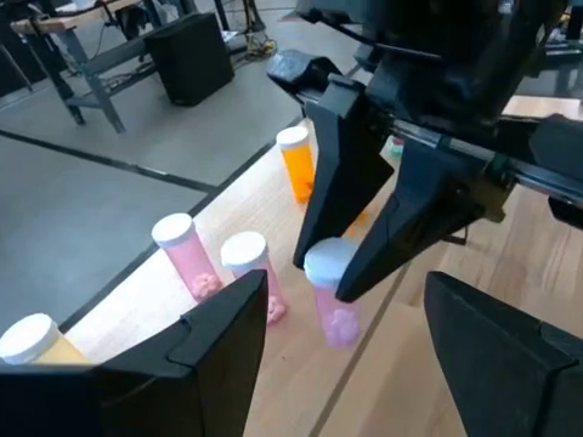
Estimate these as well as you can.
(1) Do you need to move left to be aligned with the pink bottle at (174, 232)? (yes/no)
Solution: yes
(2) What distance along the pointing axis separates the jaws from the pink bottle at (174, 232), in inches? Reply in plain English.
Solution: The approach depth from the fingertips to the pink bottle at (174, 232) is about 5.2 inches.
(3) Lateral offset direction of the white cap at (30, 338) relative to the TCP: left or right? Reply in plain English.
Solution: The lateral correction needed for the white cap at (30, 338) is to the left.
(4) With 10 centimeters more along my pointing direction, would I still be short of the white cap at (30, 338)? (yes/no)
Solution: no
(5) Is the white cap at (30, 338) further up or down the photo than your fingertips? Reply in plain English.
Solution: The white cap at (30, 338) is further down in the photo.
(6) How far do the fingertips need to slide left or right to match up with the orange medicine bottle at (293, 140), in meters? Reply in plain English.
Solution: The horizontal offset in the image from the tool tip to the orange medicine bottle at (293, 140) is 0.031 meters to the left.
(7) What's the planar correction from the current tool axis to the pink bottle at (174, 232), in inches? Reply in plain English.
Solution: Aligning the claw with the pink bottle at (174, 232) in the gripper's own frame takes 4.0 inches to the left and 1.4 inches down.
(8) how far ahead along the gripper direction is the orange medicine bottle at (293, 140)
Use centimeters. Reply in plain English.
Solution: For the fingertips to be even with the orange medicine bottle at (293, 140), the arm must advance 22.0 centimeters.
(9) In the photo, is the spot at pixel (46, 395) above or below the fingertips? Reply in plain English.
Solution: The spot at pixel (46, 395) appears below the fingertips in the photo.
